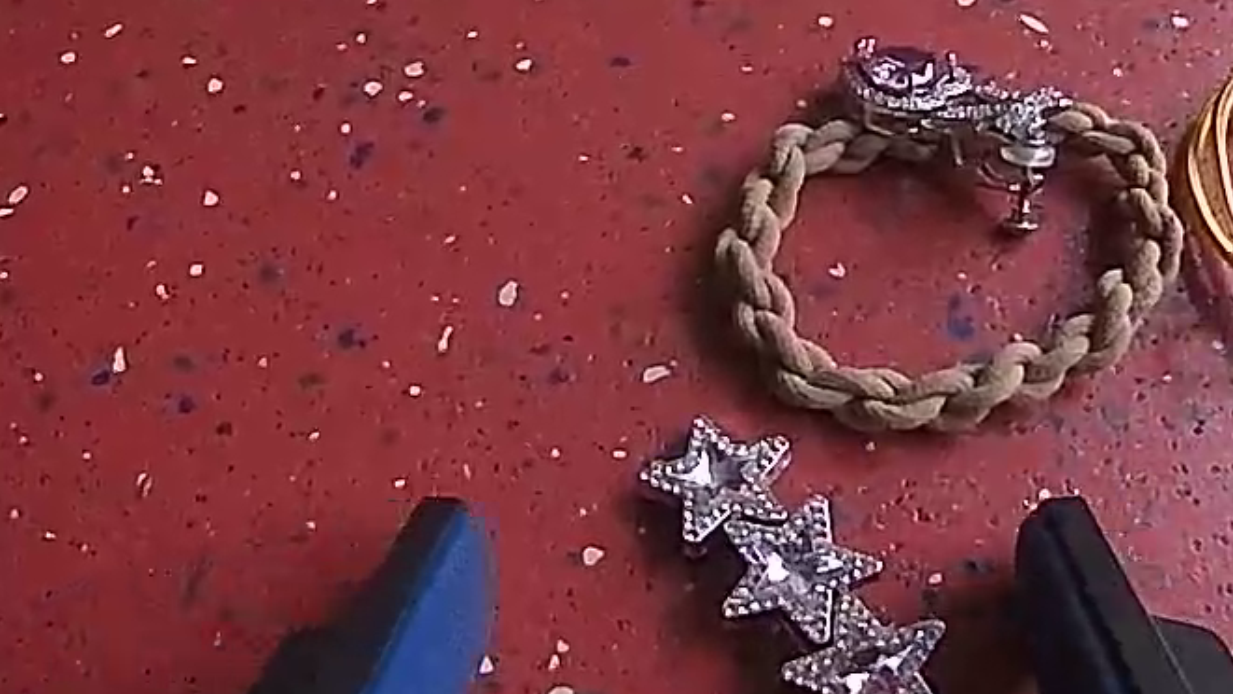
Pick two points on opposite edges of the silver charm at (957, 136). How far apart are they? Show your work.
Actual size ≈ 2.7 cm
Edge pixels: (850, 102), (1053, 167)
Apparent size = √((1053 − 850)² + (167 − 102)²) = 213 px
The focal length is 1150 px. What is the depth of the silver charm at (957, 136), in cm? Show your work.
Depth = focal length × actual size ÷ apparent size = 1150 × 2.7 ÷ 213 = 14.6 cm
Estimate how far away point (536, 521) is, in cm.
12.8
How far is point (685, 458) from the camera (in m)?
0.128
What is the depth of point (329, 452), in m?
0.132
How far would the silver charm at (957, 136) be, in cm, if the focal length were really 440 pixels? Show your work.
Depth = focal length × actual size ÷ apparent size = 440 × 2.7 ÷ 213 = 5.6 cm
